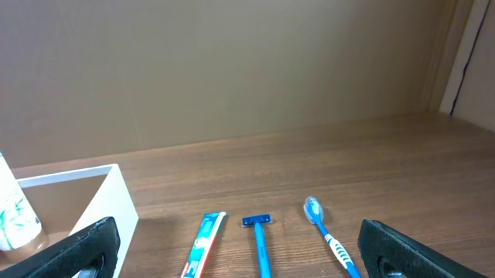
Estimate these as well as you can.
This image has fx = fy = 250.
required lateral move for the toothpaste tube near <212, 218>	left
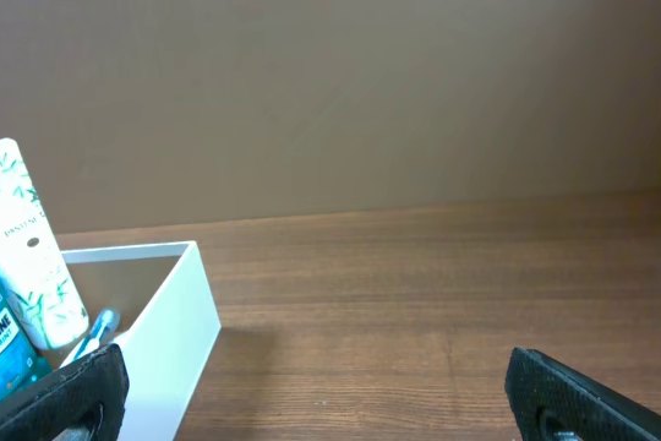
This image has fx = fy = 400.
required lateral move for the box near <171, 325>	left
